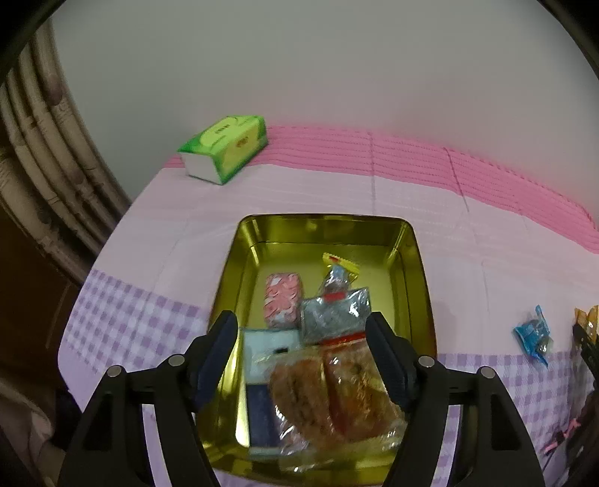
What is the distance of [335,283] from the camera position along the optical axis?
0.674ft

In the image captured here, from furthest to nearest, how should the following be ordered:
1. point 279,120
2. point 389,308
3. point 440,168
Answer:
1. point 279,120
2. point 440,168
3. point 389,308

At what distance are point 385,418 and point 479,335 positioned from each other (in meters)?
0.142

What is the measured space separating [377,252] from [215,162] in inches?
10.20

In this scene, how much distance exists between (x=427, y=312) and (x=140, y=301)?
1.021 feet

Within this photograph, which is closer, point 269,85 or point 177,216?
point 177,216

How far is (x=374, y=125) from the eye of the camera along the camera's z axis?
384 millimetres

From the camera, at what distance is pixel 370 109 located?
0.361m

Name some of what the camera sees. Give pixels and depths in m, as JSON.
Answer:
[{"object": "gold tin", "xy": [423, 299], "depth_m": 0.173}]

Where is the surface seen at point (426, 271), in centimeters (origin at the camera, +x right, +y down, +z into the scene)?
(14.1, 2.0, 23.1)

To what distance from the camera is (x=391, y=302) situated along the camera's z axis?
215 mm

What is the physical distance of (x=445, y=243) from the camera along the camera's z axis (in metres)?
0.249

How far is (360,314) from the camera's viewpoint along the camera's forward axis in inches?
6.95

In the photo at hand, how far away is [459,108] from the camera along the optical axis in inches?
11.42

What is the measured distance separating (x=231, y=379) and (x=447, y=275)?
0.831ft

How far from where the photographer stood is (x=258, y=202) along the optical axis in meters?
0.310

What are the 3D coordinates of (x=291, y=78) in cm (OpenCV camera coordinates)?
(-1.7, -33.0, 34.4)

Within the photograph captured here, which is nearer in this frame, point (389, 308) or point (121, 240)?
point (389, 308)
